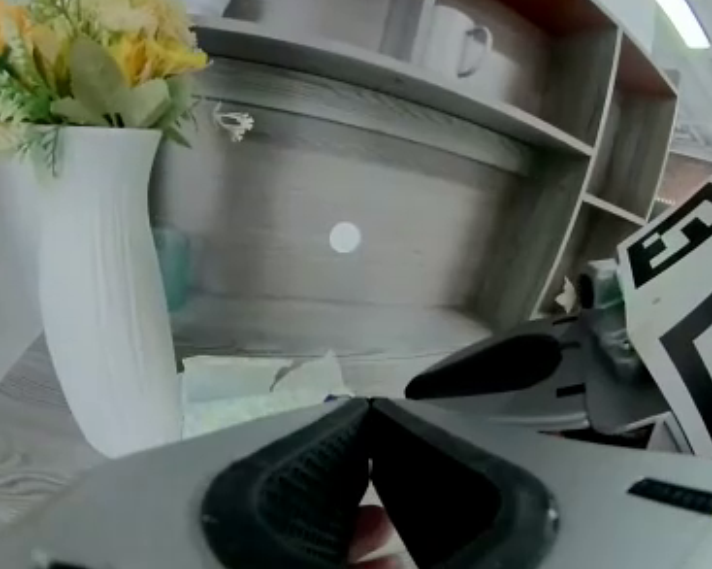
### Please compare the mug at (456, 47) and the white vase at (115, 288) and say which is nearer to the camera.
The white vase.

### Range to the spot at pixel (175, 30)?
11.2 cm.

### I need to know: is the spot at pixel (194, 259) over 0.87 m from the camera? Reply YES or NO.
NO.

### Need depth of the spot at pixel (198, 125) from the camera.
32.2 cm.

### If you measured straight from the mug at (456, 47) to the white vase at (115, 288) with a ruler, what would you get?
38.0 cm.

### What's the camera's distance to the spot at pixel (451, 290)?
54.0 cm.

